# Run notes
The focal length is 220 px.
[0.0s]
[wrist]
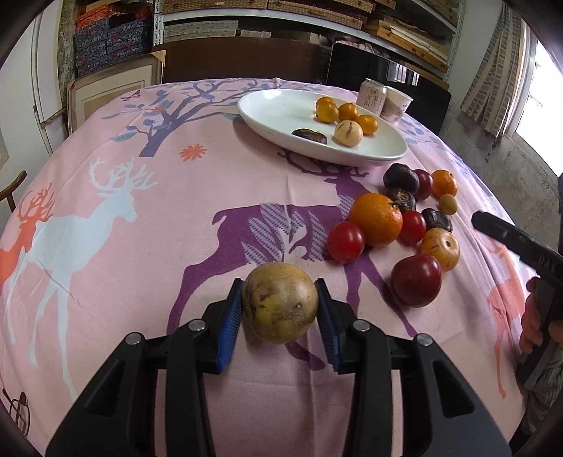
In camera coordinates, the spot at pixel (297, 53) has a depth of 85 centimetres.
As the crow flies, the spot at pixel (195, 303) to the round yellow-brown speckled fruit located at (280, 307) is 6 centimetres.
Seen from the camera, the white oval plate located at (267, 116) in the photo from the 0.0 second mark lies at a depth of 30 centimetres.
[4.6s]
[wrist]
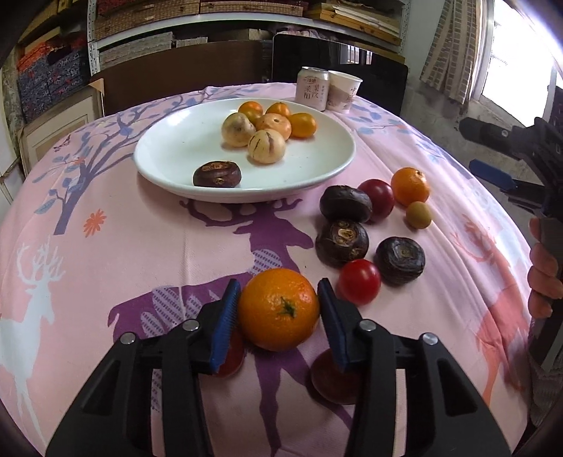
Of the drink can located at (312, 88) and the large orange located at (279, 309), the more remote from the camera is the drink can.
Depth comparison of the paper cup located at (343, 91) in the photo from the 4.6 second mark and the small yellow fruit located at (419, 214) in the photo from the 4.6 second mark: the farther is the paper cup.
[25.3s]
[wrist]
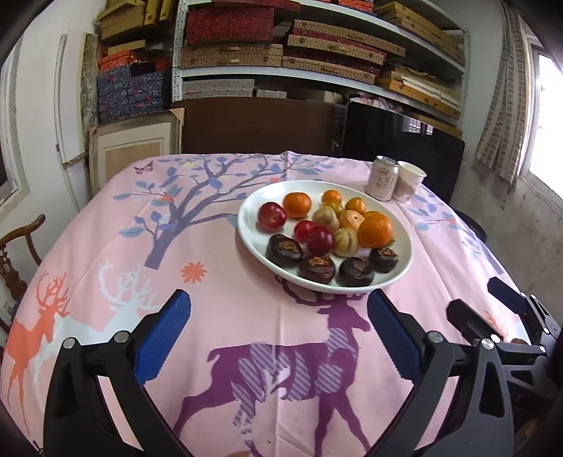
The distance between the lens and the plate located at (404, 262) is 25 centimetres.
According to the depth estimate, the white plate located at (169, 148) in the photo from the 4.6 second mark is 23 centimetres from the camera.
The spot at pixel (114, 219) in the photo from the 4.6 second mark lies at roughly 16 centimetres from the camera.
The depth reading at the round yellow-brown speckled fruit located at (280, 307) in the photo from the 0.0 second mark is 9 centimetres.
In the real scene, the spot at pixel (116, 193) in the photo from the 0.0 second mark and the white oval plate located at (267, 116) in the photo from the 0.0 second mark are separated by 24 centimetres, point to point.
